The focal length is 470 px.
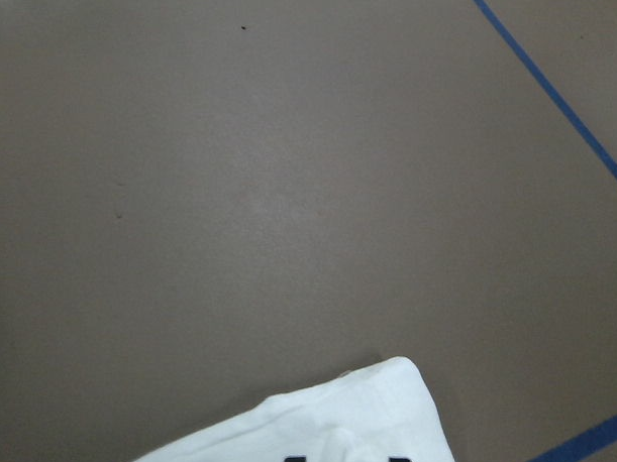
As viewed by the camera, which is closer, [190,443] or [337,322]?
[190,443]

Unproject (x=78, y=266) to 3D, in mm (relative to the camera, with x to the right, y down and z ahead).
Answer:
(-114, 18, 231)

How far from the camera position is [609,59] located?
39.7 centimetres

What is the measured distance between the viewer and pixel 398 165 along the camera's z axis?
0.298m

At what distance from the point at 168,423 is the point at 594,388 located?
0.213 m

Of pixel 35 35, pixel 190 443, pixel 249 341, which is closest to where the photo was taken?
pixel 190 443

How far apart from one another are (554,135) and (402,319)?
0.641ft

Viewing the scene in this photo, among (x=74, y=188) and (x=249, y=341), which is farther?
(x=74, y=188)

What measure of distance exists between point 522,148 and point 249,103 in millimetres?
190

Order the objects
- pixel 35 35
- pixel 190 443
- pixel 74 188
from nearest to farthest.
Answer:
pixel 190 443, pixel 74 188, pixel 35 35

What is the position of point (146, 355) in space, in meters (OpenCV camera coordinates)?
(-0.074, 0.057, 0.215)

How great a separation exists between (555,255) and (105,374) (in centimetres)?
25.6

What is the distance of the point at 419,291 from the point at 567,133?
0.608ft

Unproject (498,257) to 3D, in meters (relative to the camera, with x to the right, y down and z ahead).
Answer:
(0.112, 0.016, 0.275)

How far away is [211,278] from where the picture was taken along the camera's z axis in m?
0.239

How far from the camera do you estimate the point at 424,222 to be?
279 mm

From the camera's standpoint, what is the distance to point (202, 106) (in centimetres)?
29.7

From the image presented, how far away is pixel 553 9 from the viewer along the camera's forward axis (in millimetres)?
423

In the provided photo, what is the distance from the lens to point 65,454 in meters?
0.190

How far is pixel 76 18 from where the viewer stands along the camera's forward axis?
1.043 feet

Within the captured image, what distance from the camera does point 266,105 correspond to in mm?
306

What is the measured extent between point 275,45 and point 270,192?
12.9 cm
